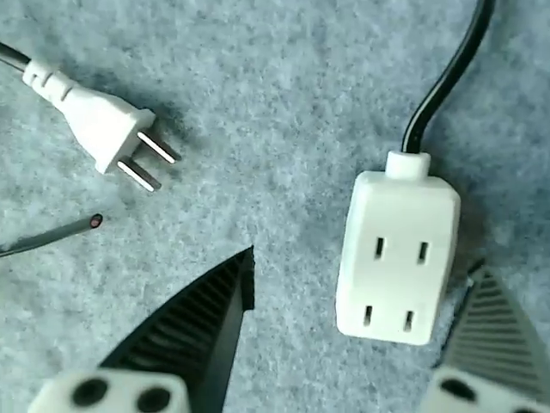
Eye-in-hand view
Guess how far the outlet block near column 395, row 249 is from the lens.
A) 8.4 inches
B) 2.1 inches
C) 16.8 inches
D) 4.2 inches
D)
the spot at pixel column 146, row 274 or the spot at pixel column 364, row 160 nearer to camera
A) the spot at pixel column 364, row 160
B) the spot at pixel column 146, row 274
A)
Of the spot at pixel column 198, row 318 and the spot at pixel column 510, row 263, which has the smaller depth?
A) the spot at pixel column 510, row 263
B) the spot at pixel column 198, row 318
B)
does the spot at pixel column 454, row 55 sit further than 2 inches away from the lens
A) No
B) Yes
B)
closer one? the spot at pixel column 119, row 366 / the spot at pixel column 135, row 157
A) the spot at pixel column 135, row 157
B) the spot at pixel column 119, row 366
B)
How far from the spot at pixel column 364, row 160 is the outlet block near column 395, row 249?
A) 0.7 inches
B) 1.1 inches
B)
Now find how far the spot at pixel column 454, row 55 is from the spot at pixel column 146, row 274.
A) 4.8 inches
B) 2.6 inches
A)
